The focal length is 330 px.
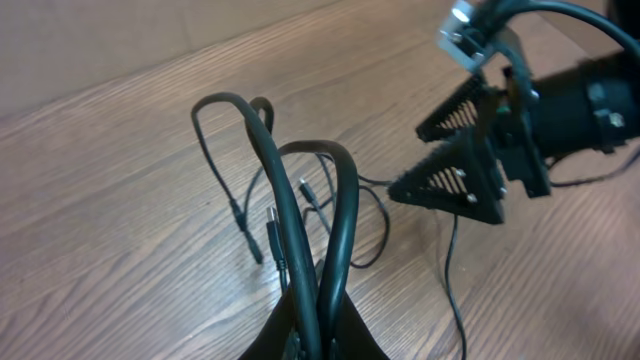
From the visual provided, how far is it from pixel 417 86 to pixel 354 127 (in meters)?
0.160

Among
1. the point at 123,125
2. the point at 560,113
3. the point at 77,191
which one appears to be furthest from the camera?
the point at 123,125

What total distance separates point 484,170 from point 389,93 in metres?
0.388

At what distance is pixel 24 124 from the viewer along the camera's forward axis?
0.425 m

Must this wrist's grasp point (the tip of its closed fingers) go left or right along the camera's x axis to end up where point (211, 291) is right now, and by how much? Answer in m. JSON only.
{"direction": "left", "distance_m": 0.124}

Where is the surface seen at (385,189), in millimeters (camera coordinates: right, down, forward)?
(93, 13, 470)

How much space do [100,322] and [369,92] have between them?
1.584 ft

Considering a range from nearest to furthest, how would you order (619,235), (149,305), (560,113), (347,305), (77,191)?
1. (347,305)
2. (560,113)
3. (149,305)
4. (77,191)
5. (619,235)

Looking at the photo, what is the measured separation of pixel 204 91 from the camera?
497 mm

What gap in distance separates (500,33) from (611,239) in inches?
18.90

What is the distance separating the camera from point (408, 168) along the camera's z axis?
49.3 centimetres

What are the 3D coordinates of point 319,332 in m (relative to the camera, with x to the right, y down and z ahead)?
(0.000, 0.033, 0.070)

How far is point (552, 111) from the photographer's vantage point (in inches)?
8.05

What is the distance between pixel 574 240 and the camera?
1.583 ft

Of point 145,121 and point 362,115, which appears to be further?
point 362,115

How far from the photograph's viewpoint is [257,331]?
35.9cm

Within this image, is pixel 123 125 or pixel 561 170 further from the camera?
pixel 561 170

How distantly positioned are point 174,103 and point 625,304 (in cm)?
70.1

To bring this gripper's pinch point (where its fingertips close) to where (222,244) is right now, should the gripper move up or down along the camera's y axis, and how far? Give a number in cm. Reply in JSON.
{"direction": "down", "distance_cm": 4.4}

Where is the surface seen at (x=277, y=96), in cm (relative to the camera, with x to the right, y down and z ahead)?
(-6.9, -13.3, 51.6)

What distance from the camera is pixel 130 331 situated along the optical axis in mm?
340

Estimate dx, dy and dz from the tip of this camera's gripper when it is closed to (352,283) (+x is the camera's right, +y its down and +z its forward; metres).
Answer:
(0.040, 0.093, 0.305)

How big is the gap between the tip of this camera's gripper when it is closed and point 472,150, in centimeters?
14.6

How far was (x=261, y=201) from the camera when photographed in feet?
1.413

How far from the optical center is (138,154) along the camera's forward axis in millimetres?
432

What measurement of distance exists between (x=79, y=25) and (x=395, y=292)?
1.686ft

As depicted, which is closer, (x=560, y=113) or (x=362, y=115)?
(x=560, y=113)
